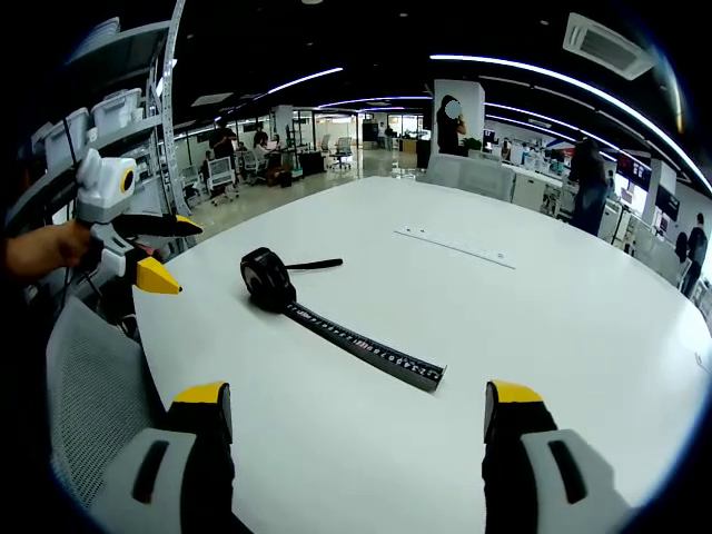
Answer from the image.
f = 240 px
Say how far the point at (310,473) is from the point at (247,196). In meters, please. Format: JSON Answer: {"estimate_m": 4.42}
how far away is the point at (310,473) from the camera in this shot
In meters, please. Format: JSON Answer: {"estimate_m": 0.15}
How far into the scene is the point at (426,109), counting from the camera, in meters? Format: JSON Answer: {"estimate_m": 4.41}
